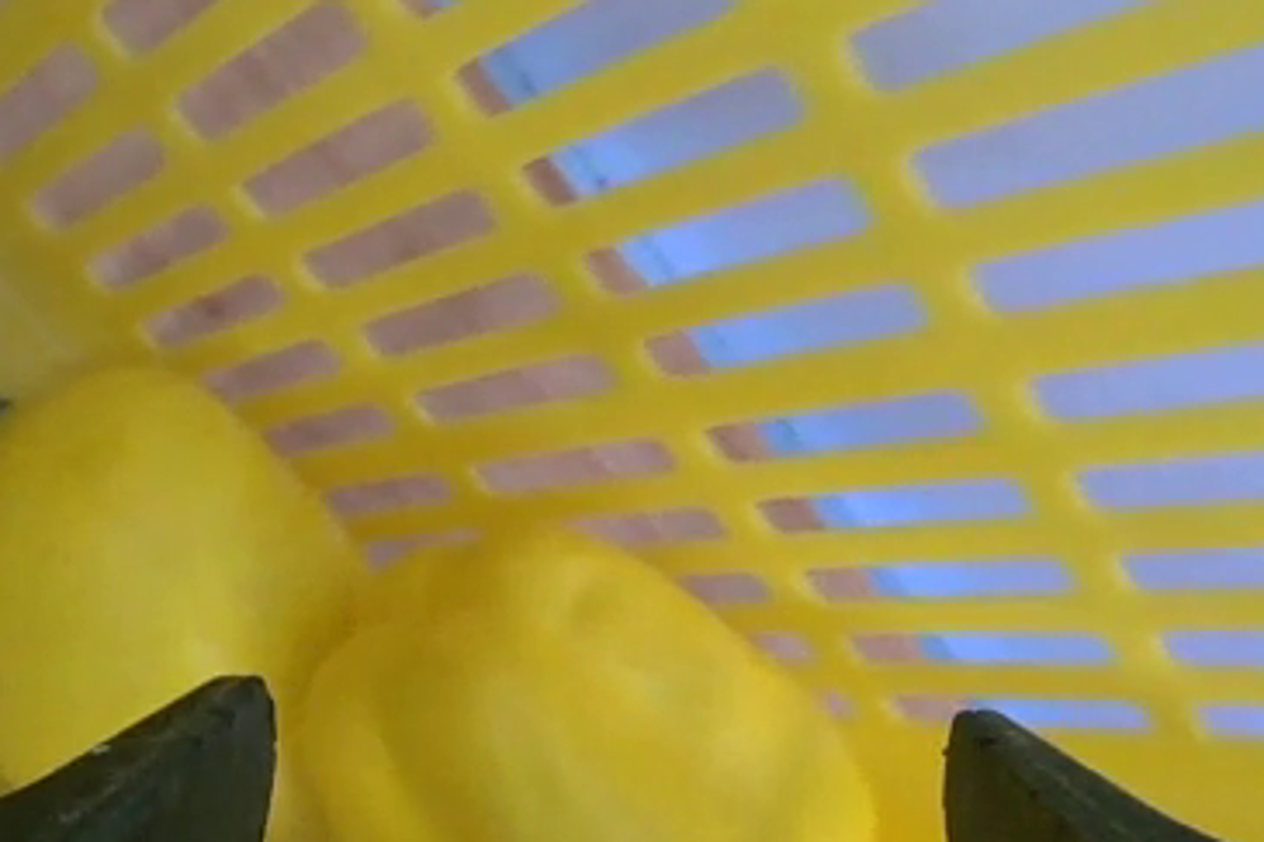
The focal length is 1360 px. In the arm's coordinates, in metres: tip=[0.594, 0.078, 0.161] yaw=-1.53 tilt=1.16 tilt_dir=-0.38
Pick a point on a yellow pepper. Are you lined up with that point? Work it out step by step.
Yellow pepper: pixel (600, 826)
Going straight down, the gripper lands at: (393, 721)
Error right in the image ≈ 0.021 m
Error up in the image ≈ -0.013 m
Image right, in the arm's axes = (cos(yaw), sin(yaw)) = (cos(-1.53), sin(-1.53)) = (0.041, -0.999)
Image up, in the arm's axes = (-sin(yaw), cos(yaw)) = (0.999, 0.041)
Move = error right · image right + error up · image up = 0.021 · (0.041, -0.999) + (-0.013) · (0.999, 0.041) = (-0.012, -0.022) m
Goal = tip + move = (0.594, 0.078) + (-0.012, -0.022) = (0.582, 0.056) m
Length of the move = √((-0.012)² + (-0.022)²) = 0.025 m
Lined up (within 0.02 m)? 0.025 ≥ 0.02, so no
